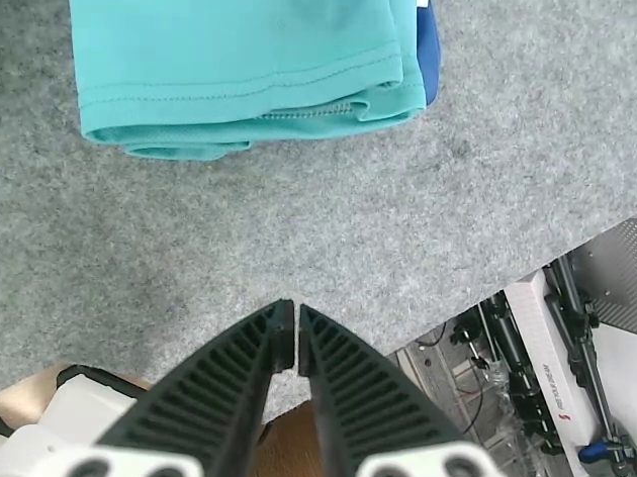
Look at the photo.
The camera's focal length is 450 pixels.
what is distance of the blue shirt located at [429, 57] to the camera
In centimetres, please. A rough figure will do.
22 centimetres
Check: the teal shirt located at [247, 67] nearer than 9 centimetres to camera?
no
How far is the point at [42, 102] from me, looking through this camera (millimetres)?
231 millimetres
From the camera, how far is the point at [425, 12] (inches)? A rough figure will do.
9 inches
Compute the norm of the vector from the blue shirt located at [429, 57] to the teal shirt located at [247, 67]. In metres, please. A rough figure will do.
0.09 metres
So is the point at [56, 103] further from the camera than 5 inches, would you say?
yes
